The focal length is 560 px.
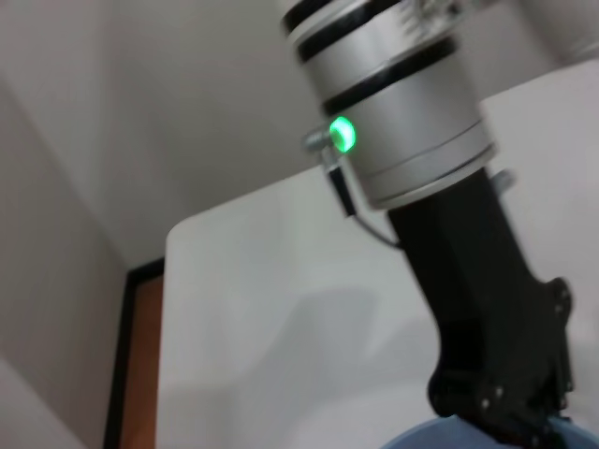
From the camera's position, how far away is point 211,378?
0.49 m

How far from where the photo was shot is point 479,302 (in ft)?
0.87

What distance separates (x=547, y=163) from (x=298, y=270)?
267 millimetres

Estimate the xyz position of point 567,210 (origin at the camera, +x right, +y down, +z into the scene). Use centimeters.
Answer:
(22.8, -1.4, 49.9)

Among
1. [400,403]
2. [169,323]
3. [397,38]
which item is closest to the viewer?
[397,38]

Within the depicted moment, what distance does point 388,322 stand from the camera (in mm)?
467

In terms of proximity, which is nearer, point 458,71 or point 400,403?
point 458,71

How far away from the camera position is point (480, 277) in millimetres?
262

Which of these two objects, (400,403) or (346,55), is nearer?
(346,55)

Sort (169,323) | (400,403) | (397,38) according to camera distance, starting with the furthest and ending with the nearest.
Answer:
(169,323) > (400,403) > (397,38)

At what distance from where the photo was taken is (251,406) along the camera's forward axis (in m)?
0.45

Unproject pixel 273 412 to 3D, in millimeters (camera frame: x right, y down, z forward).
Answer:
(-25, 143, 435)

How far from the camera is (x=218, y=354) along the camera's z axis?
50.7cm

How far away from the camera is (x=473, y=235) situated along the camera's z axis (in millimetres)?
256

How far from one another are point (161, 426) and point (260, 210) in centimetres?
28.7

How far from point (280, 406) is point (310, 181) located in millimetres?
320

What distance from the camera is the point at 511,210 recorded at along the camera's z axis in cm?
52.6

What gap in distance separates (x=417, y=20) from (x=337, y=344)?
29.5 cm

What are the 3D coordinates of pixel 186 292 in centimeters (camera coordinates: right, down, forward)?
(-12.6, 7.1, 60.1)

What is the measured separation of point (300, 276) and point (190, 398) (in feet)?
0.50

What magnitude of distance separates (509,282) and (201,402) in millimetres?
297

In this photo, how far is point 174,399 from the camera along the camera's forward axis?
19.04 inches
